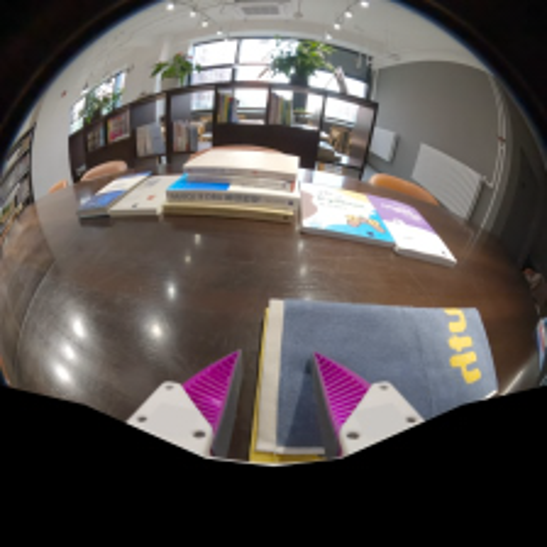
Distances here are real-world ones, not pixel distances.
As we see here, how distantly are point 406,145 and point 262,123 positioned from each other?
129.65 inches

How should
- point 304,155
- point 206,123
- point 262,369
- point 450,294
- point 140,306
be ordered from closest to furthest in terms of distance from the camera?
1. point 262,369
2. point 140,306
3. point 450,294
4. point 304,155
5. point 206,123

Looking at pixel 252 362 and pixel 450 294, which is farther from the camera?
pixel 450 294

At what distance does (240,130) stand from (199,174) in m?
1.150

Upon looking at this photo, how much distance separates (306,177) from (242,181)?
0.314 meters

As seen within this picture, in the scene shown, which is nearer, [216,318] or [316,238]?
[216,318]

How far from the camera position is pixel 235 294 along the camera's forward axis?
25.6 cm

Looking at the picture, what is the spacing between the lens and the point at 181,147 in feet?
4.358

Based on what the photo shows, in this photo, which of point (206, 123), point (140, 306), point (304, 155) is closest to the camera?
point (140, 306)

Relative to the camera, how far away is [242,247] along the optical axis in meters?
0.321

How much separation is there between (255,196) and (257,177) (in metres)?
0.041

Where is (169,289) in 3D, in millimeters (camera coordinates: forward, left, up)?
(249, 133, -21)

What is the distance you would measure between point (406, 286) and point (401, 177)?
4060 millimetres

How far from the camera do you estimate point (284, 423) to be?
0.142 m

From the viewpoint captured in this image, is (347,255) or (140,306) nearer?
(140,306)

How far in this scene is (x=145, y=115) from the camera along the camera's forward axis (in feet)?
3.959

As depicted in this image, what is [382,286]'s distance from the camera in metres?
0.287

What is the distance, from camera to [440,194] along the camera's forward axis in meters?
2.068

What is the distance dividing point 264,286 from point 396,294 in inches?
7.67

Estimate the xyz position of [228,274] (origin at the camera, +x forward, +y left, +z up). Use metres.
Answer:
(0.277, 0.060, -0.002)

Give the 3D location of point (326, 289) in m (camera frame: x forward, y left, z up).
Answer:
(0.275, -0.068, -0.022)

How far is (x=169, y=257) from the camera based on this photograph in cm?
29.2

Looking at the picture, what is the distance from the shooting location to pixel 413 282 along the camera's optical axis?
305 millimetres
